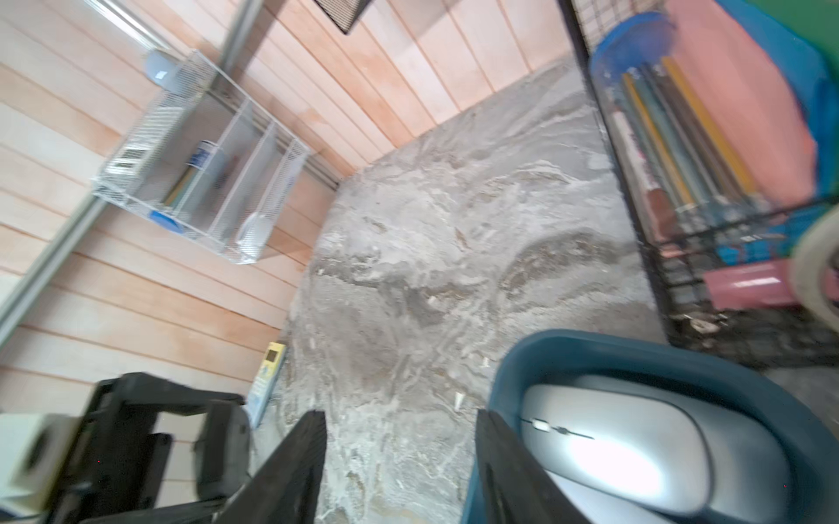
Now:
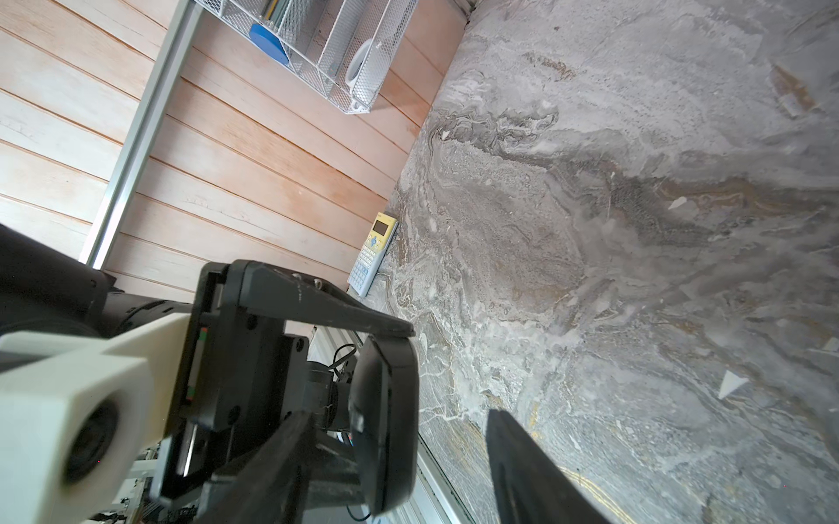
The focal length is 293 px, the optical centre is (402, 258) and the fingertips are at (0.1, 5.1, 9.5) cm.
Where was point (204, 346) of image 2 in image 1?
[90, 434]
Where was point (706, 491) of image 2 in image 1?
[457, 476]
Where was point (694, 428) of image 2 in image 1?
[449, 436]
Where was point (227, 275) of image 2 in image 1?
[114, 385]
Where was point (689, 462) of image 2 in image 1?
[449, 461]
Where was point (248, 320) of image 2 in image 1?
[127, 413]
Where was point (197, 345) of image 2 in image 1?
[82, 436]
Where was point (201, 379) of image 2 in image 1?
[83, 458]
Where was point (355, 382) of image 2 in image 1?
[205, 435]
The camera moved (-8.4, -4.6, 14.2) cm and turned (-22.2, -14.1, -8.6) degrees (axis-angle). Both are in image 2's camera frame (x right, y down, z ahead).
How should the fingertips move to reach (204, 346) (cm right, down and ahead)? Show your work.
Match in image 1: (90, 434)
Lens distortion: small, but non-square pixels can throw off triangulation
Depth by eye ≈ 12.8 cm
Right of the camera ≈ -8.6 cm
Down from the camera ≈ 3.6 cm
Offset = (right, down, depth) − fingertips = (-8.6, 3.6, 12.8) − (0.1, 5.1, 9.5) = (-8.7, -1.5, 3.3) cm
Would closing now pinch that exact spot? no
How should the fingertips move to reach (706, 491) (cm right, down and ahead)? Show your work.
Match in image 1: (457, 476)
Lens distortion: small
With the camera's turn undone = (457, 476) rotated by (22.2, 14.1, 8.6) degrees = (497, 350)
Parallax in x = 497 − 706 = -209 px
Pixels from centre = 497 − 402 = 95 px
Depth = (focal length × move right − pixels from centre × move ahead) ÷ parallax = (293 × (-8.4) − 95 × 14.2) ÷ (-209) = (-2461.2 − 1349) ÷ (-209) = -3810.2 ÷ (-209) = 18.2 cm
Right of the camera ≈ 18.9 cm
Down from the camera ≈ 13.5 cm
Offset = (right, down, depth) − fingertips = (18.9, 13.5, 18.2) − (0.1, 5.1, 9.5) = (18.8, 8.4, 8.7) cm
Would closing now pinch that exact spot? no
